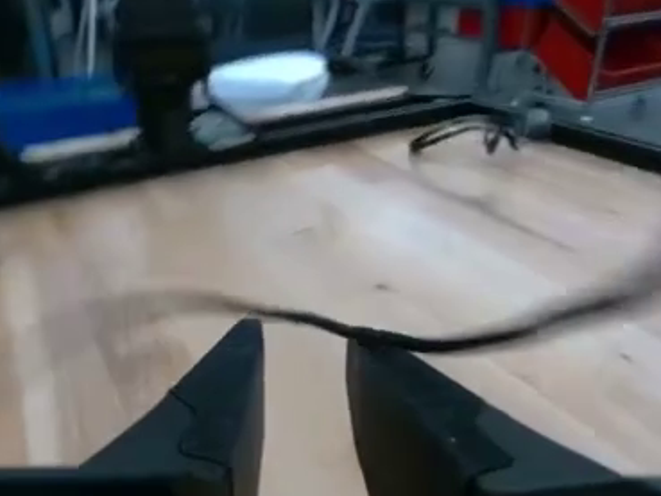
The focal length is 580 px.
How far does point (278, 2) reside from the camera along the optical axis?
112.03 inches

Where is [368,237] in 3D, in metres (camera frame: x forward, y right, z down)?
(0.433, 0.026, -0.008)

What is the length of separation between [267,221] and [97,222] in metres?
0.139

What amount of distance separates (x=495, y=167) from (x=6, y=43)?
2.993 metres

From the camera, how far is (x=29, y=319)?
330mm

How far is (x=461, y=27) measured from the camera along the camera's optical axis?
12.159 feet

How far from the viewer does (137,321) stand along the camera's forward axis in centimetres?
33.1

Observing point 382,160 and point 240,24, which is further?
point 240,24

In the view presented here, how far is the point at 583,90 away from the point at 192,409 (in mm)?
3272

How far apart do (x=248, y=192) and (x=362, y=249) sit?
0.141m

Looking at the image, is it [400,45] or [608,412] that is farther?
[400,45]

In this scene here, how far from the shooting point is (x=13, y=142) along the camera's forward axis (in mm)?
1684

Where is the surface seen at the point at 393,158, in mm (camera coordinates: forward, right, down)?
(587, 59, -89)

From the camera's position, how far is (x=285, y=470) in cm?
24.0

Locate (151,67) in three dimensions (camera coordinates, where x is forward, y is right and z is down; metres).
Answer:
(0.497, -0.160, -0.161)

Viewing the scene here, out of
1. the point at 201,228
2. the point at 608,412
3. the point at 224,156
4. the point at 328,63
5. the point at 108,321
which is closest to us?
the point at 608,412

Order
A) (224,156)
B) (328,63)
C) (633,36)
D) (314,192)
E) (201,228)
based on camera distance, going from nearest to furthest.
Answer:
(201,228) < (314,192) < (224,156) < (633,36) < (328,63)

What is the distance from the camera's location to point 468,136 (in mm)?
649

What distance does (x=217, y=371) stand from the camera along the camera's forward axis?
0.265ft

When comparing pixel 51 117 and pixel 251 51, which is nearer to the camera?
pixel 51 117

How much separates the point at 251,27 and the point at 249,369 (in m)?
3.029

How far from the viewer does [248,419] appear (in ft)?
0.235

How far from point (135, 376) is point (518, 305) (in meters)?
0.222
